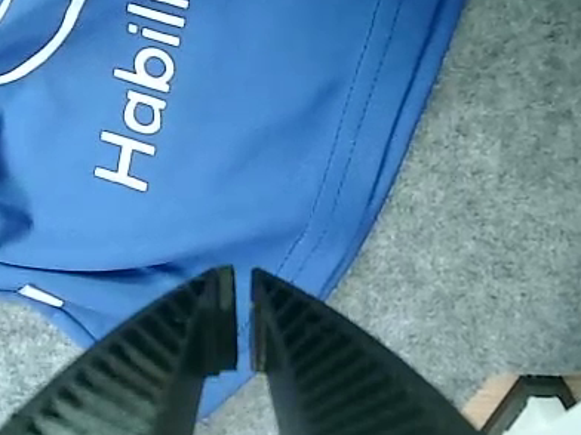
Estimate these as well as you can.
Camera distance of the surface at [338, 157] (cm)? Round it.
About 22 centimeters from the camera.
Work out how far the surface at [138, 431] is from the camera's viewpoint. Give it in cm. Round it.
Close to 9 centimeters.
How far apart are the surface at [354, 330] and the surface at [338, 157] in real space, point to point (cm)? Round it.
Roughly 11 centimeters.
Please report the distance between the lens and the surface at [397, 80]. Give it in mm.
That's 208 millimeters.
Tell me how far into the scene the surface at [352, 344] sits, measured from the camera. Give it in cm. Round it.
Approximately 11 centimeters.
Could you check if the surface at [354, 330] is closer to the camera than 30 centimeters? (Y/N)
Y
